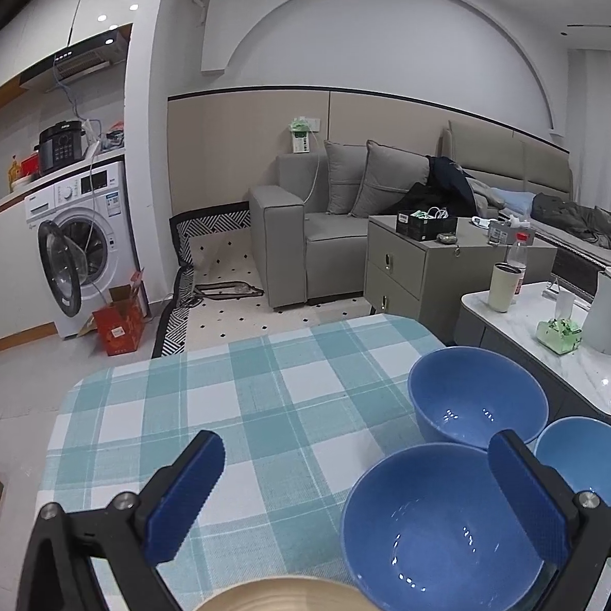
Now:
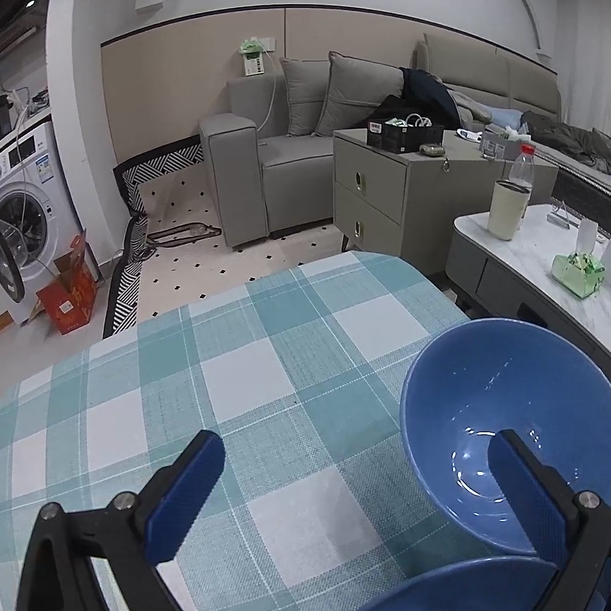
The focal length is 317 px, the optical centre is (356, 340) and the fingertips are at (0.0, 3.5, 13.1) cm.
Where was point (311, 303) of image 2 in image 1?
[341, 345]
